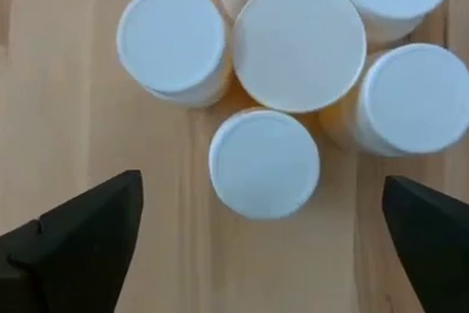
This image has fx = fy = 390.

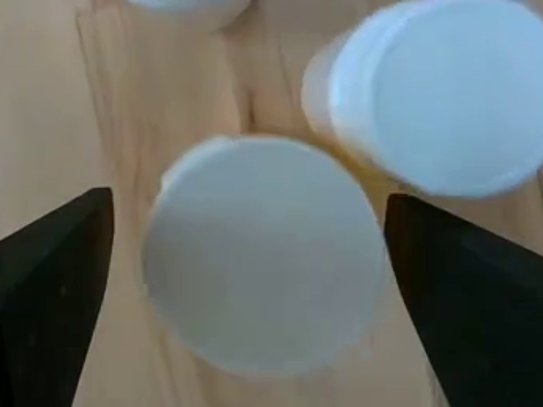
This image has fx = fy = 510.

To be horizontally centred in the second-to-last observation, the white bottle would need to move left.
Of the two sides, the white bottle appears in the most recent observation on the right.
